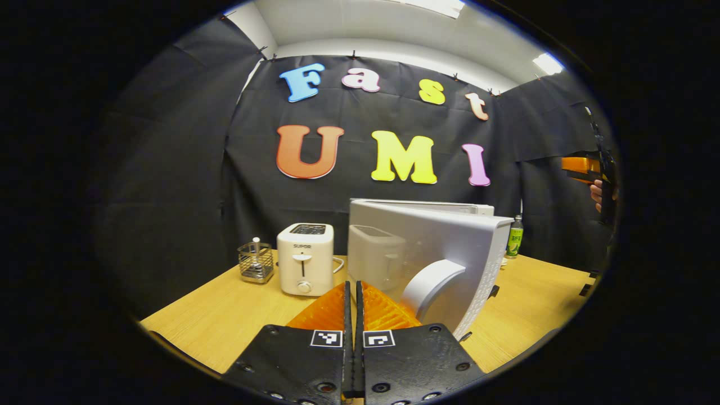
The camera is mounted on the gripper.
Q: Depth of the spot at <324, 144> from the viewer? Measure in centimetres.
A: Approx. 77.9 cm.
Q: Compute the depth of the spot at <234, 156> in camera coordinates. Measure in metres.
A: Approx. 0.703 m.
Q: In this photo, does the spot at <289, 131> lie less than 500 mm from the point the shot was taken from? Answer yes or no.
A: No.
